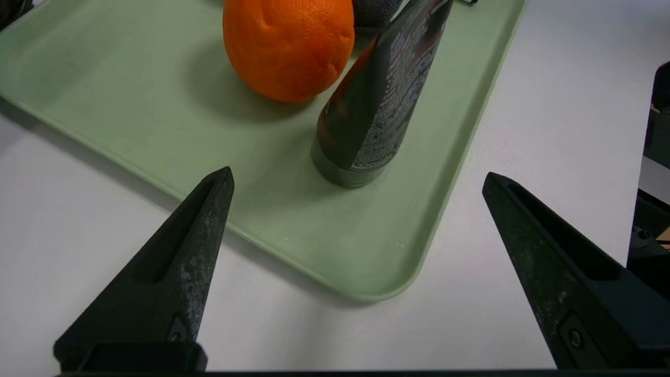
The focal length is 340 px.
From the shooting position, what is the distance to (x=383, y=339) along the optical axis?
7.24 inches

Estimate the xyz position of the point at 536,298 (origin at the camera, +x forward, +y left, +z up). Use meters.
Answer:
(0.092, -0.056, -0.030)

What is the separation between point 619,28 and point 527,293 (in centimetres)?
36.9

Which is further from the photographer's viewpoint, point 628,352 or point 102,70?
point 102,70

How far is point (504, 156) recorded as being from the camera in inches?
9.59

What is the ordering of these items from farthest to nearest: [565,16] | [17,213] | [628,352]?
[565,16], [17,213], [628,352]

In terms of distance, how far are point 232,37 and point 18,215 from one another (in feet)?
0.47

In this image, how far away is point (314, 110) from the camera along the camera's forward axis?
8.81 inches

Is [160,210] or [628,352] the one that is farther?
[160,210]

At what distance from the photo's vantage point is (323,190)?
20.5cm

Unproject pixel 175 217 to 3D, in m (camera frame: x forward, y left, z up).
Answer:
(0.090, 0.043, -0.007)

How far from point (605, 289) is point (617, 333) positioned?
0.034 ft

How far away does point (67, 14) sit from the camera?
209 mm

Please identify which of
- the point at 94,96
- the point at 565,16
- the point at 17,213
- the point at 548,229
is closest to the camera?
the point at 548,229

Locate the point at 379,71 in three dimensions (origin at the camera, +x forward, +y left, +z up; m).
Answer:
(0.113, -0.015, 0.040)

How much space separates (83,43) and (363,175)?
0.630 feet

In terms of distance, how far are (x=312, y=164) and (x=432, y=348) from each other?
0.416 feet

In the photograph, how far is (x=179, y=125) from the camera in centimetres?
20.2

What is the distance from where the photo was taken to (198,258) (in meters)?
0.09

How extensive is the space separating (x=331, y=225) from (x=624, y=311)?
0.14m

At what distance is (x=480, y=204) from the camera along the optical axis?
8.86 inches

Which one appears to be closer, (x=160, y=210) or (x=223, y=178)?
(x=223, y=178)

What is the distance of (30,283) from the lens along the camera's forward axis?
16.2cm
